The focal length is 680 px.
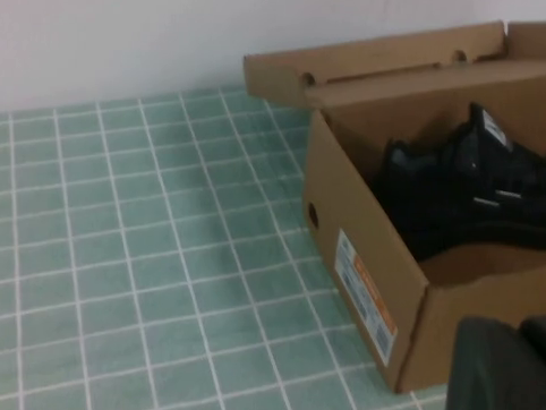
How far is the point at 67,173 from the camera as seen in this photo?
2.232ft

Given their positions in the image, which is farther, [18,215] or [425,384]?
[18,215]

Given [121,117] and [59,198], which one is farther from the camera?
[121,117]

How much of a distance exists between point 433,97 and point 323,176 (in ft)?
0.403

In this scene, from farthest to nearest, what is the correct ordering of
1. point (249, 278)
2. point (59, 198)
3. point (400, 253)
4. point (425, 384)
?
point (59, 198) > point (249, 278) > point (425, 384) > point (400, 253)

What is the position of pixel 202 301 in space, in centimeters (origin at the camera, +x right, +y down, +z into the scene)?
(-5.9, 8.1, 56.6)

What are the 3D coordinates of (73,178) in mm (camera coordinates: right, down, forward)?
(-199, -27, 676)

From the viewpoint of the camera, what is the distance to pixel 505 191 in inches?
22.68

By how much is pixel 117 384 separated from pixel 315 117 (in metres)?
0.261

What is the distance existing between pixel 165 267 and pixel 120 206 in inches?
3.65

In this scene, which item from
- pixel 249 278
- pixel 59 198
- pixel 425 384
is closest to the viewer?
pixel 425 384

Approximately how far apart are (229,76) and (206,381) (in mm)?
403

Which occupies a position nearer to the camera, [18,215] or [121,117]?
[18,215]

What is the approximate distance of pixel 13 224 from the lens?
0.625 metres

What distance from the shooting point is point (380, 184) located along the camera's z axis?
0.579 meters

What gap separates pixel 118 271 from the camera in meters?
0.588

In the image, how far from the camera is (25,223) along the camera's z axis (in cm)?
62.7

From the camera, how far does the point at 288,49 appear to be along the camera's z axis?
2.623 feet

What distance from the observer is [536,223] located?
0.593 meters

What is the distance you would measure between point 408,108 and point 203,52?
10.79 inches

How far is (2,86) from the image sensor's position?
2.412 feet

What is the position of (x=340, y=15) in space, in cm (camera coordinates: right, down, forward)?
(7.6, -21.5, 78.8)

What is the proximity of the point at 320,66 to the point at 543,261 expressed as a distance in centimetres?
31.2
